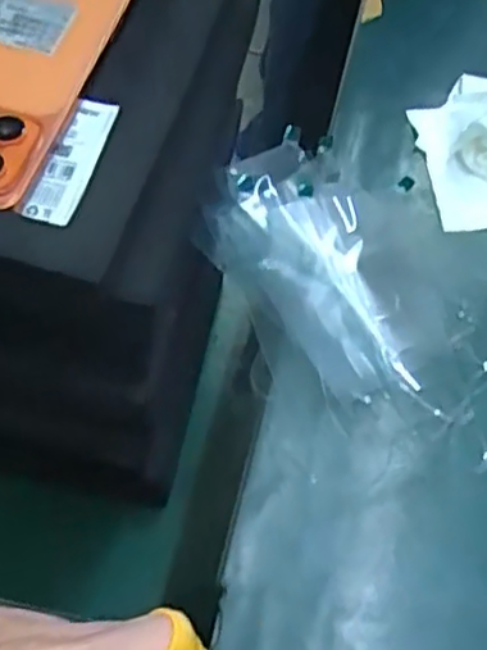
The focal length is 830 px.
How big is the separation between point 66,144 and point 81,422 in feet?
0.524

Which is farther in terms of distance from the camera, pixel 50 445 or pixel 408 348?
pixel 50 445

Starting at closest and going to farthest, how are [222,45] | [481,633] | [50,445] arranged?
[481,633] < [222,45] < [50,445]

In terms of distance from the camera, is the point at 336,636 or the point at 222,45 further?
the point at 222,45

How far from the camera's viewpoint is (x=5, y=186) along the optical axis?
316 mm

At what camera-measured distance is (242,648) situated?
325 millimetres

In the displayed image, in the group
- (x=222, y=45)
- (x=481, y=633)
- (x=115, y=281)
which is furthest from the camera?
(x=222, y=45)

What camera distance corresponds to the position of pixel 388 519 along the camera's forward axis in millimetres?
354

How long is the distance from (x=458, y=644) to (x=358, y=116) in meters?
0.283

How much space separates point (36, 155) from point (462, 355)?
21.5 cm

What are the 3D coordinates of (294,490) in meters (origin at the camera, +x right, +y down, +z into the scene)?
(0.021, 0.070, 0.351)

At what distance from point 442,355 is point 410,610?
121 millimetres

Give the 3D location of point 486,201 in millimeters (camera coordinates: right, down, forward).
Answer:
(133, -68, 453)

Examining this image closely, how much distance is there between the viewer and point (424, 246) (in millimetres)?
436

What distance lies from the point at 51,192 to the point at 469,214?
0.766 feet

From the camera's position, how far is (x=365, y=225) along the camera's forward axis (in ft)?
1.433

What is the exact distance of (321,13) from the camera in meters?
1.124

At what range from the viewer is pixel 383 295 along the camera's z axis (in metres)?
0.422

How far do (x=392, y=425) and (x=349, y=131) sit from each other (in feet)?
0.569

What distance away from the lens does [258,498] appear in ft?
1.149

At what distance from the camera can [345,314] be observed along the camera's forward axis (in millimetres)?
412

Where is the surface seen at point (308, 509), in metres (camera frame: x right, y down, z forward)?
(0.027, 0.077, 0.347)

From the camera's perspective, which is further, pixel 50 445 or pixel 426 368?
pixel 50 445
